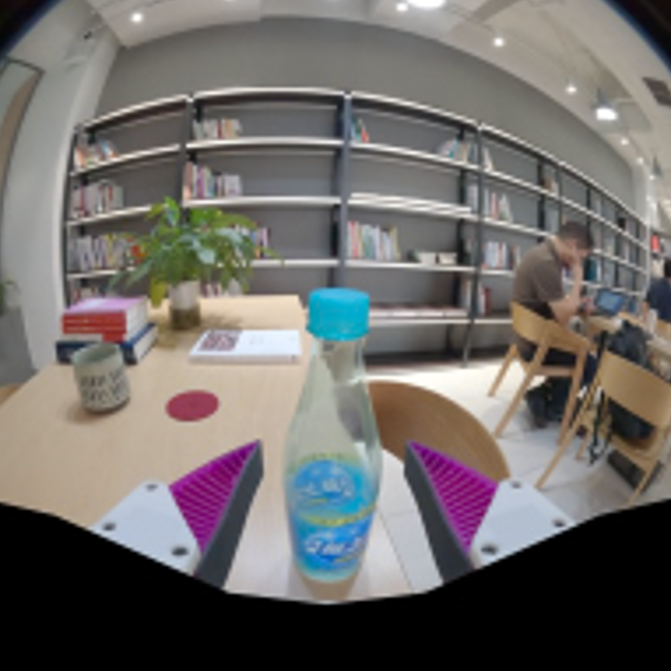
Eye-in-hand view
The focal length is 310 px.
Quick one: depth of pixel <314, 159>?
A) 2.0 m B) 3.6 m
A
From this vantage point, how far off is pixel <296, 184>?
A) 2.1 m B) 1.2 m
A
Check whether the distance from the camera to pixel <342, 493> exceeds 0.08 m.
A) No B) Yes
B
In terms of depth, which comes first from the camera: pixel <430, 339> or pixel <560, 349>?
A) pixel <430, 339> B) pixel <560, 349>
B
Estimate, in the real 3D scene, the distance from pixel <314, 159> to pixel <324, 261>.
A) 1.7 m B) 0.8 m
B
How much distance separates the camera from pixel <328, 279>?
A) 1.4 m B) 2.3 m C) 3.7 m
B
